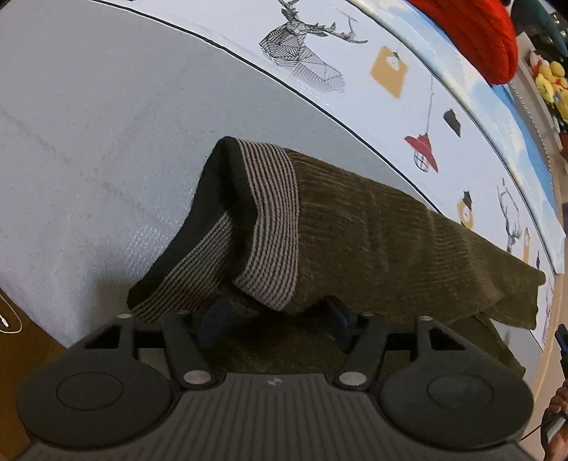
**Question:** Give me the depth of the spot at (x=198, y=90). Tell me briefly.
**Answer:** 22.9 cm.

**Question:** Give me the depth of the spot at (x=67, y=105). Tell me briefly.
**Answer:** 17.7 cm.

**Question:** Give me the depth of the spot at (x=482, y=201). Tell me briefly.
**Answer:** 39.6 cm.

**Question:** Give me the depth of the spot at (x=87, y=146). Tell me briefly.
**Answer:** 18.6 cm.

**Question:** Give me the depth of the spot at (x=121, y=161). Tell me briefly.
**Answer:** 19.8 cm.

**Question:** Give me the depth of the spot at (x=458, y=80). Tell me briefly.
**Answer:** 44.2 cm.

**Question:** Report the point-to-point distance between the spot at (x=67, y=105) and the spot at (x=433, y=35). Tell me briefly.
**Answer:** 77.9 cm or so.

